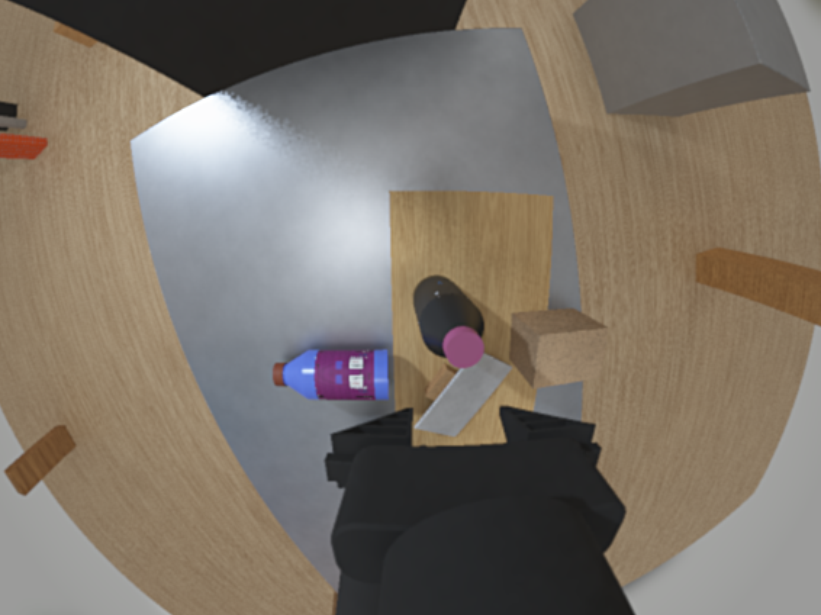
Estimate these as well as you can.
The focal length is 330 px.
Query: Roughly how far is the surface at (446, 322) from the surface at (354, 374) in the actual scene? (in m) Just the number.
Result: 0.15
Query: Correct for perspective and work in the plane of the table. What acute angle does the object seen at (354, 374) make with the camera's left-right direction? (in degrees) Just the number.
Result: 0
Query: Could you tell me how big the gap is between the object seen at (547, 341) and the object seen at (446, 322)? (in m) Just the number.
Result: 0.07
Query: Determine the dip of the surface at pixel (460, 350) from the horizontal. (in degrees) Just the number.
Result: 0
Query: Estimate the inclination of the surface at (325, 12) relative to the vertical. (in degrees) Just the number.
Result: 0
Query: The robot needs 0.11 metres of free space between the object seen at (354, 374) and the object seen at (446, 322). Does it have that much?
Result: No
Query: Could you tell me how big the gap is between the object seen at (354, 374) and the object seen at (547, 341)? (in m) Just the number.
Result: 0.16
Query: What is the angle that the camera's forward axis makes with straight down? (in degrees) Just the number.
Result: 16
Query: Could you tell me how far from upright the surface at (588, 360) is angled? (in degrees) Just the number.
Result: 90
